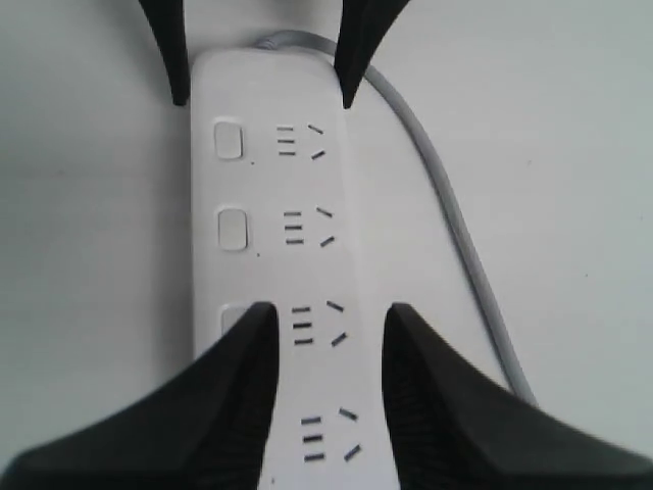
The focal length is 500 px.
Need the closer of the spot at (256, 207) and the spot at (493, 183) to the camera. The spot at (256, 207)
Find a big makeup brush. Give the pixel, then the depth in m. Not in view
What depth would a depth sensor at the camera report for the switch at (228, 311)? 0.193m
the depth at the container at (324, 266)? No container in view
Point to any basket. Not found
